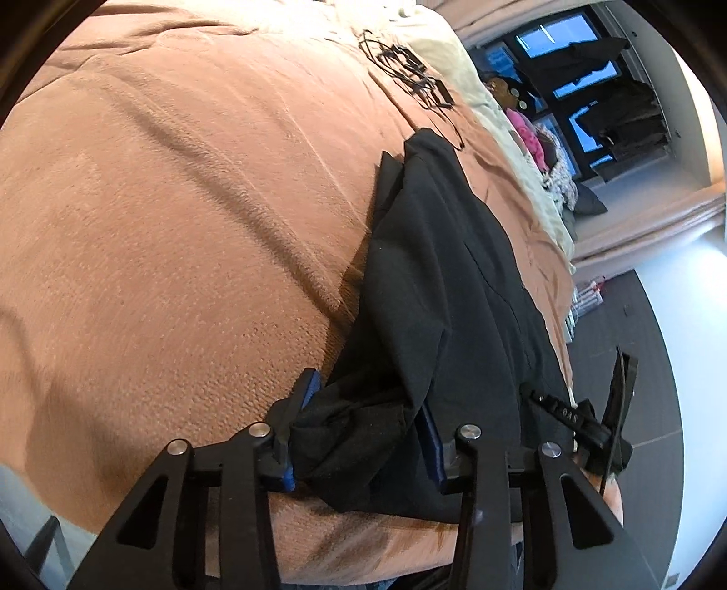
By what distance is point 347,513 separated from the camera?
0.320ft

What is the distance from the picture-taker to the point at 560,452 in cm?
6.0

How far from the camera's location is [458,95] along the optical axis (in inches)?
24.39

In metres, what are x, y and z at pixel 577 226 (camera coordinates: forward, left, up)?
(1.676, -1.694, 0.652)

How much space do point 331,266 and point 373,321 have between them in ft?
0.125

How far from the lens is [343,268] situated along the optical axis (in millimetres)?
144

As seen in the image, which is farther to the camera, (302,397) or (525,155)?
(525,155)

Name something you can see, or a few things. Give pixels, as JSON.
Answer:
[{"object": "black garment", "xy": [445, 272]}, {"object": "window", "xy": [562, 35]}]

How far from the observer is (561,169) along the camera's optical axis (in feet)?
4.313

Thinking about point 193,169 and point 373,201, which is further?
point 373,201

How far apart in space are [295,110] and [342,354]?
0.176 metres

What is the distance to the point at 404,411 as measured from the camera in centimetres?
9.8

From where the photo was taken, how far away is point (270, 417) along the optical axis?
83 mm

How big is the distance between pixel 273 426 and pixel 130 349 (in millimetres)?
53

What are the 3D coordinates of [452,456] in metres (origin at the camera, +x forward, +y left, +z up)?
(0.070, -0.026, -0.043)

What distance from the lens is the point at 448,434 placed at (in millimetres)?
79

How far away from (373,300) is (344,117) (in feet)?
0.636

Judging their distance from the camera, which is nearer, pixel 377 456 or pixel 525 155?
pixel 377 456
